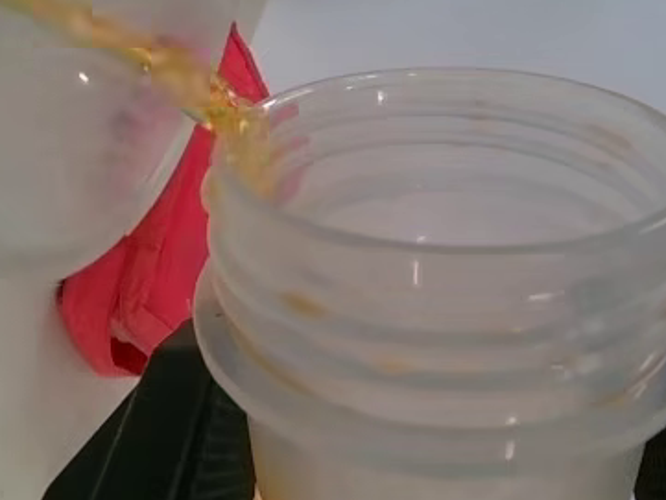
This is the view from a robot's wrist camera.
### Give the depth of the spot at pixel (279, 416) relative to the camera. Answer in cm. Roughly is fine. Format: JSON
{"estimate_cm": 7}

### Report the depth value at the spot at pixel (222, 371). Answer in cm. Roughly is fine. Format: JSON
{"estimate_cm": 7}

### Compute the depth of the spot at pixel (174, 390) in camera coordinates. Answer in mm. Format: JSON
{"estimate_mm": 70}

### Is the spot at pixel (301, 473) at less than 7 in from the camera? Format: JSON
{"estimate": true}

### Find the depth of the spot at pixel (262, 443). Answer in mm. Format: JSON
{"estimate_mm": 73}

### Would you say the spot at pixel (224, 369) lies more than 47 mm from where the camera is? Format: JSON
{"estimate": true}

